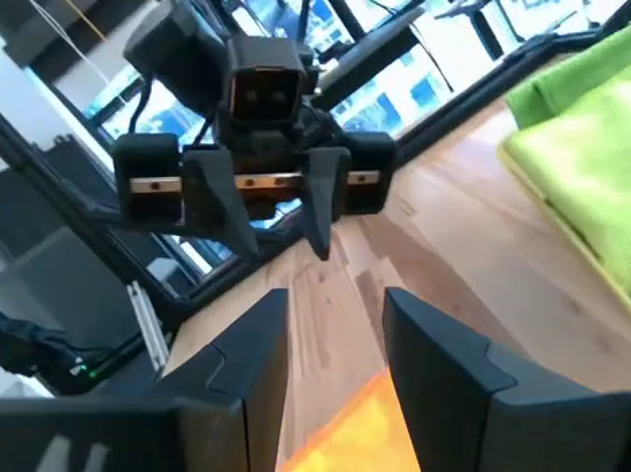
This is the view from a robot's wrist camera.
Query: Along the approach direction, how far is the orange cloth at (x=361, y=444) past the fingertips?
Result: About 111 mm, forward only.
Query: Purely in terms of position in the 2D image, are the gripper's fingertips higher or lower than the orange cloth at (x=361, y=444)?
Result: In the 2D image, the gripper's fingertips appear higher than the orange cloth at (x=361, y=444).
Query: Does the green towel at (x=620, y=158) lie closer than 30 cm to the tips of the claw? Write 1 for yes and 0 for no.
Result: 1
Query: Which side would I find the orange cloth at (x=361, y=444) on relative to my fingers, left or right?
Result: right
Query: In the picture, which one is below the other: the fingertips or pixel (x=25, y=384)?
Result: Pixel (x=25, y=384) appears below the fingertips in the picture.
